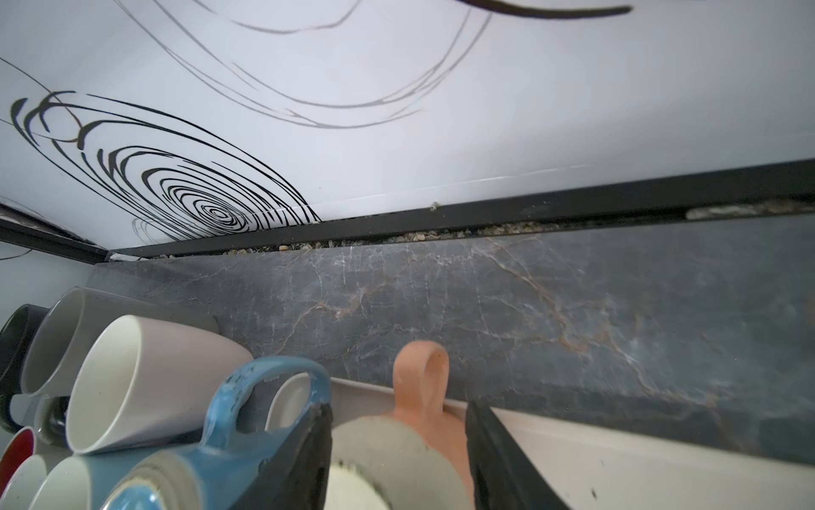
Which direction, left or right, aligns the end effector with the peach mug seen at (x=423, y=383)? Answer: right
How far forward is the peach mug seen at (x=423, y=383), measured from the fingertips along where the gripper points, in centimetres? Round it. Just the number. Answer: 4
